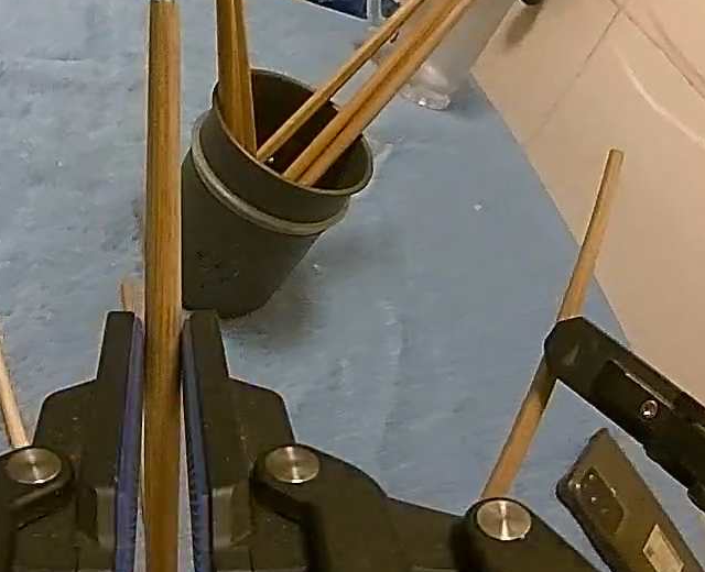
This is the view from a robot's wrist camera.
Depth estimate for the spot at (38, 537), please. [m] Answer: Roughly 0.069 m.
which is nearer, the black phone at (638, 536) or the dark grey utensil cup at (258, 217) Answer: The dark grey utensil cup.
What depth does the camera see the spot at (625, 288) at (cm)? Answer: Roughly 68.7 cm.
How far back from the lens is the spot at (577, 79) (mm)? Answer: Roughly 752 mm.
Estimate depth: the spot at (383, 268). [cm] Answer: Roughly 43.0 cm.
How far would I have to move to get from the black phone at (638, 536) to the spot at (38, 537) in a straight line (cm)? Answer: Roughly 40.6 cm.
